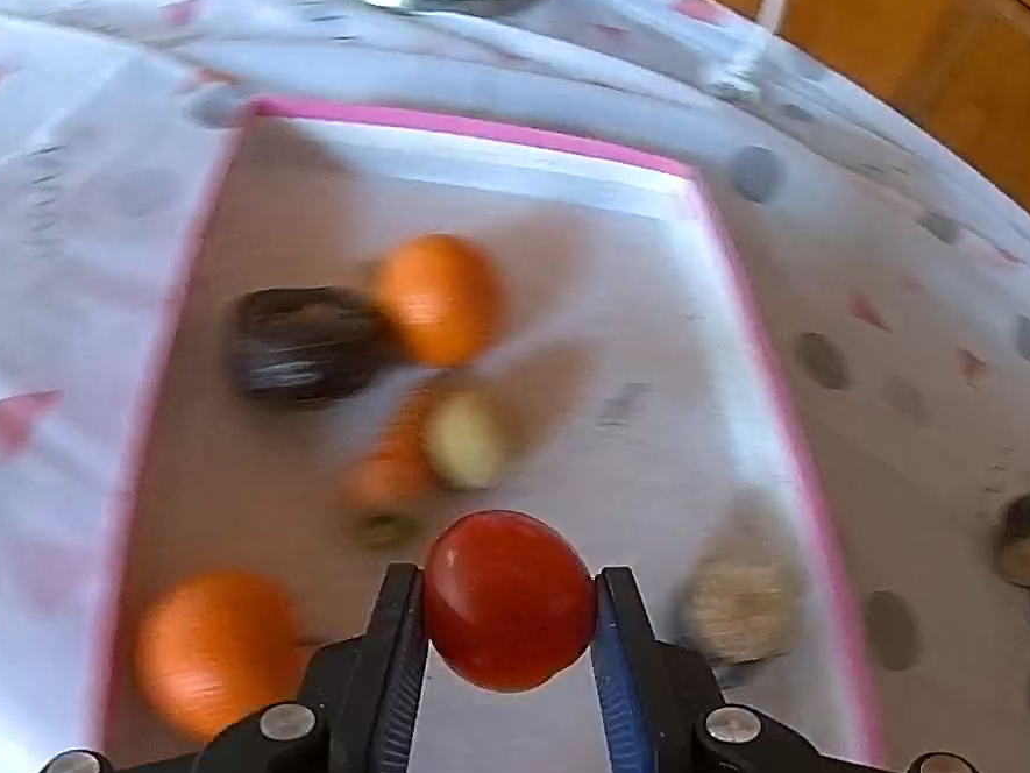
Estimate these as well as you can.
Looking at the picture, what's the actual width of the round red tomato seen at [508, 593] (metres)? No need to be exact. around 0.03 metres
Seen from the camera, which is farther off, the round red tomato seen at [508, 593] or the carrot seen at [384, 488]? the carrot
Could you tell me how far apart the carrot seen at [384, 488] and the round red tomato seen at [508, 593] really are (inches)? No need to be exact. around 3 inches
